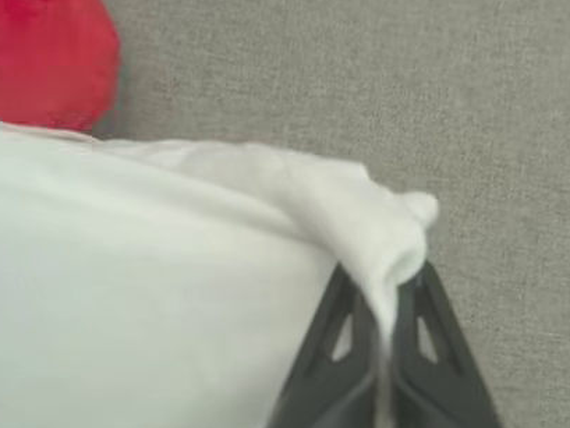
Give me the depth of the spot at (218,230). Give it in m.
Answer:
Approx. 0.115 metres
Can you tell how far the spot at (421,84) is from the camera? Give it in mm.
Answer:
Approx. 298 millimetres
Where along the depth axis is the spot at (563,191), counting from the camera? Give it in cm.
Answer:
Approx. 27.8 centimetres
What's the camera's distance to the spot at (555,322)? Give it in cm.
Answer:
Approx. 25.6 centimetres
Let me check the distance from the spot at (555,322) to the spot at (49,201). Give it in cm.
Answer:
Approx. 20.4 centimetres
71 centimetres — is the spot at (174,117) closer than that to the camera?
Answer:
Yes
